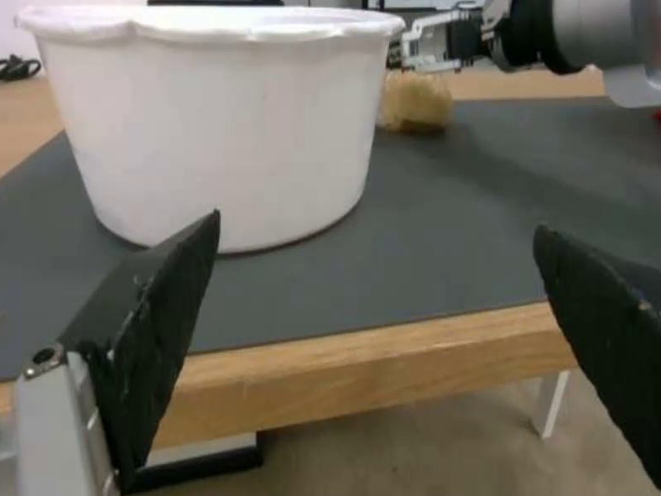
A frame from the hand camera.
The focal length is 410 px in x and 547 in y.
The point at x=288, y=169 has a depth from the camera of 225 mm.
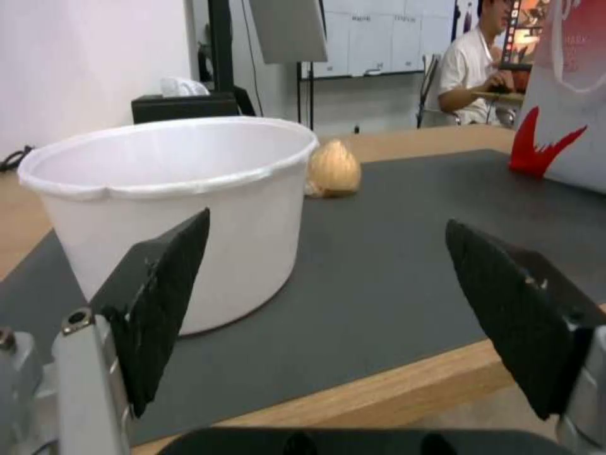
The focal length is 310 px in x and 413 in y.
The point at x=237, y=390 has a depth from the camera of 192 mm.
